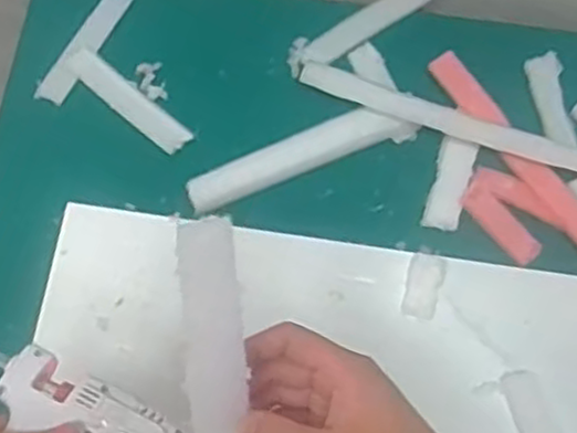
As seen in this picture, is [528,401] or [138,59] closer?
[528,401]

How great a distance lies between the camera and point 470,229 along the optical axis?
2.527ft

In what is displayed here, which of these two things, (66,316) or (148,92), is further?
(148,92)

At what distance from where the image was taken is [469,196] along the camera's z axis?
77.7 centimetres

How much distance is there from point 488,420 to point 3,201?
492mm

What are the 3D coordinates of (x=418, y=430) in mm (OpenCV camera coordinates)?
(65, 108, 397)

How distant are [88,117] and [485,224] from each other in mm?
406

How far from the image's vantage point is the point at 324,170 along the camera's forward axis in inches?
31.31

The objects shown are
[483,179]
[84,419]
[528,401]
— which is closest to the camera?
[84,419]

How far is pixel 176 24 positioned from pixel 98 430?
0.529 meters

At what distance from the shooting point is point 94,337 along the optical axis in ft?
2.358

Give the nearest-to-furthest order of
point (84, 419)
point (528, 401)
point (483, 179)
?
point (84, 419) < point (528, 401) < point (483, 179)

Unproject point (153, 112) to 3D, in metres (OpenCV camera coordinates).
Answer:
(-0.136, -0.104, 0.808)

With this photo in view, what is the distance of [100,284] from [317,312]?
0.666 ft

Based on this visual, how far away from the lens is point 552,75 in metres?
0.803

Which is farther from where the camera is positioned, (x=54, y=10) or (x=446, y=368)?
(x=54, y=10)

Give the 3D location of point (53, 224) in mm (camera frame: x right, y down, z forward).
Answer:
(-223, 8, 759)

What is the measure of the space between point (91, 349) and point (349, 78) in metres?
0.355

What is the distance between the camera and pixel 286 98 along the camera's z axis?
804mm

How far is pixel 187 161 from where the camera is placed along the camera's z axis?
2.579ft

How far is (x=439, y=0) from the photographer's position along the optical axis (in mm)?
896

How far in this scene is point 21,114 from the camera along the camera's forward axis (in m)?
0.799

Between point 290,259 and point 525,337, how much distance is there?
0.751 ft
